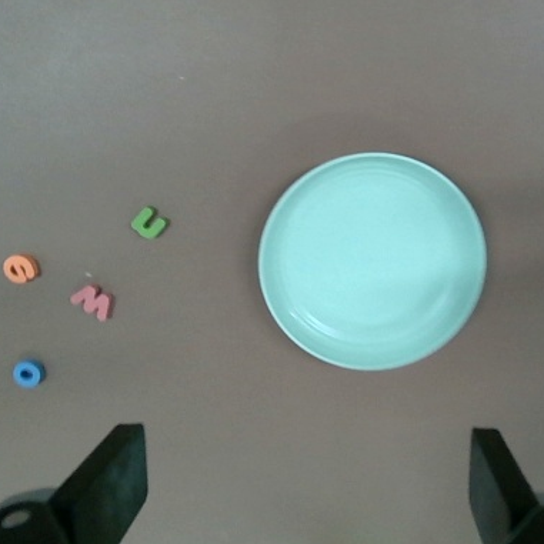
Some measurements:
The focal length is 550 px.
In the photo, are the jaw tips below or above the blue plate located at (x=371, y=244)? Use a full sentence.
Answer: In the photo, the jaw tips are below the blue plate located at (x=371, y=244).
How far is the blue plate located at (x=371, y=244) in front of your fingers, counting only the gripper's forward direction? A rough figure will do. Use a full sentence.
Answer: Counting only the direction the gripper points, the blue plate located at (x=371, y=244) is ahead of the jaw tips by 34 centimeters.
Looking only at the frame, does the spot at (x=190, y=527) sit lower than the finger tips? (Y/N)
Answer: Y.
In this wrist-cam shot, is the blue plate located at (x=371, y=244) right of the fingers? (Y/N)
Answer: Y.
